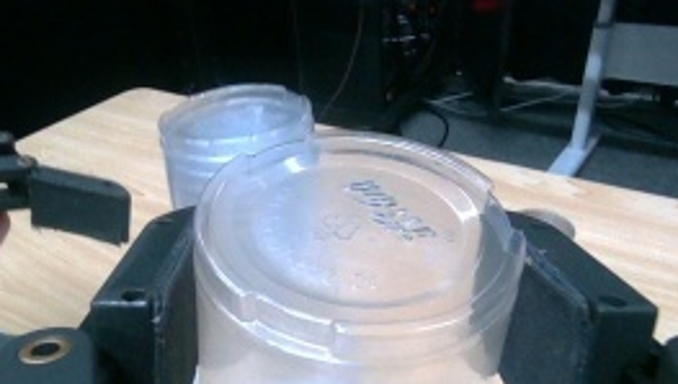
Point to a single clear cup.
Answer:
(349, 305)

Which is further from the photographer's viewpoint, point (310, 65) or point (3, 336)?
point (310, 65)

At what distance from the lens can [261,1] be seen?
1709 mm

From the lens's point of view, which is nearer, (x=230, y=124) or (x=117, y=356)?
(x=117, y=356)

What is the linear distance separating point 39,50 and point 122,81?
25.7 centimetres

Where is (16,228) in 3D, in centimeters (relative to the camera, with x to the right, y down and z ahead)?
(-28.0, 3.1, 46.2)

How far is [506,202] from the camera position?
0.465 metres

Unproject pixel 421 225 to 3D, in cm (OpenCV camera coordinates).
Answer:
(1.2, 0.5, 8.5)

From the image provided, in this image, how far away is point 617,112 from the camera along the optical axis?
6.514 ft

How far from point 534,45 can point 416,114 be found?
0.504 meters

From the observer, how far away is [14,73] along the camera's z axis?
108.0 centimetres

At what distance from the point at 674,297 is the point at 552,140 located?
64.37 inches

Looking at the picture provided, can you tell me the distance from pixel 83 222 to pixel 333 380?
0.592 ft

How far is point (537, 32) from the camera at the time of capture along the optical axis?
6.965 ft

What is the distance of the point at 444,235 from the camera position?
8.3cm

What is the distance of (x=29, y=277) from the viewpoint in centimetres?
40.1

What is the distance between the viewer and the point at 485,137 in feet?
6.414
